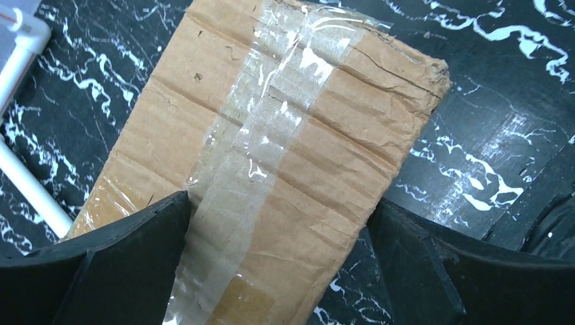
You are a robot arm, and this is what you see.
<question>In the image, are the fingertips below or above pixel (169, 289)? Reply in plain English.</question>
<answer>In the image, the fingertips are above pixel (169, 289).</answer>
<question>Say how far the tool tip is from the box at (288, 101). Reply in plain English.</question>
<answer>The distance separating the box at (288, 101) from the fingertips is 5.1 cm.</answer>
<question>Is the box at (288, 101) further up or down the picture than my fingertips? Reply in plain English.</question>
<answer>In the picture, the box at (288, 101) appears further up.</answer>
